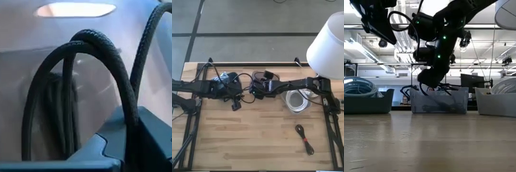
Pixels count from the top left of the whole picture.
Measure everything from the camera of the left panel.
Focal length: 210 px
How far does the camera sit from the point at [81, 87]? Use centimetres.
=> 20.3 centimeters
Which is closest to the camera between the point at [39, 148] and the point at [80, 44]?
=> the point at [80, 44]
What is the distance between the camera and the point at [123, 160]? Use centimetres.
=> 6.0 centimeters
Tell me the distance between the camera and the point at [102, 69]. Use centimetres.
=> 21.9 centimeters
Depth reading at the point at [62, 155]? Use centimetres.
=> 18.0 centimeters
What's the camera depth reading for the point at [16, 101]? Use centimetres.
=> 17.1 centimeters
